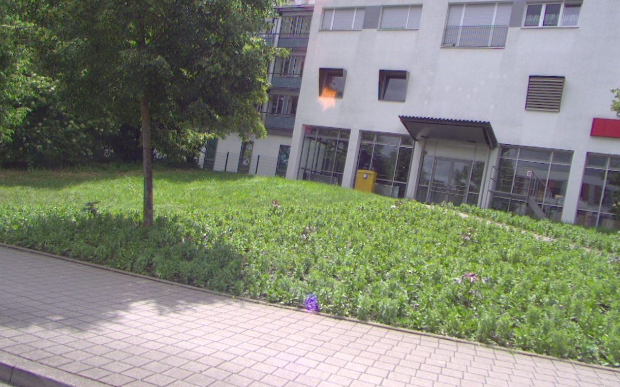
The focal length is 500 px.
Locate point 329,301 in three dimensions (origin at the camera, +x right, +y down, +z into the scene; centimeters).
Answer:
(26, 143, 686)

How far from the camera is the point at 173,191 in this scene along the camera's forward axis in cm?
1711

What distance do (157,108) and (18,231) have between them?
3.51 m

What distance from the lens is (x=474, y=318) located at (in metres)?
6.64

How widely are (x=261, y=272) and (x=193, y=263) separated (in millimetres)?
1129

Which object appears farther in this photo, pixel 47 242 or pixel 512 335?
pixel 47 242

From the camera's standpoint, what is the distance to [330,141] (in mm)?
33356

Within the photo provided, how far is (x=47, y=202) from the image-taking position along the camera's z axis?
45.7 ft

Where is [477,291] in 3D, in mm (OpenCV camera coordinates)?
(2315, 1309, 6921)

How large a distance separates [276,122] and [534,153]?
19.4 m

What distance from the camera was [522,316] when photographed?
260 inches

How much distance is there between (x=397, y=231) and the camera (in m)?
11.9

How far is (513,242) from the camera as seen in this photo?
12.2 m

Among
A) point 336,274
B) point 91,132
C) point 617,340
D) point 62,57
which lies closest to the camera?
point 617,340

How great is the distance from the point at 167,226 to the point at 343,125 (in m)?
19.4

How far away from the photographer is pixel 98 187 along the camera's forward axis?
17431 mm

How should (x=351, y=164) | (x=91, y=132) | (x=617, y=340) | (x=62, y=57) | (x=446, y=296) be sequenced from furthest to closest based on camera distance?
(x=351, y=164), (x=91, y=132), (x=62, y=57), (x=446, y=296), (x=617, y=340)

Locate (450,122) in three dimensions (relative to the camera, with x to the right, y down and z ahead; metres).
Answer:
(6.41, -3.13, 23.28)

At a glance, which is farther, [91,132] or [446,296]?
[91,132]

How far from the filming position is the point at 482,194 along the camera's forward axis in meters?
24.8

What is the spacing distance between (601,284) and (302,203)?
9321 millimetres

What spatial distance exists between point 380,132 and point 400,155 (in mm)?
7180

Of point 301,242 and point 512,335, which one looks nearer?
point 512,335
